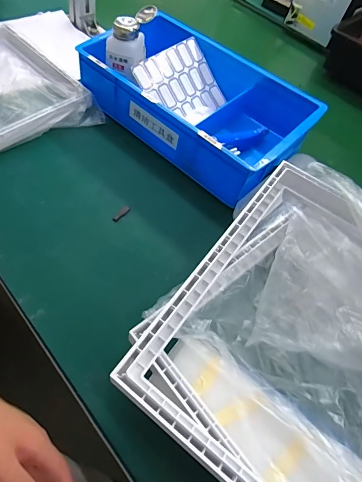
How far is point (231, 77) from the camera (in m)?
0.510
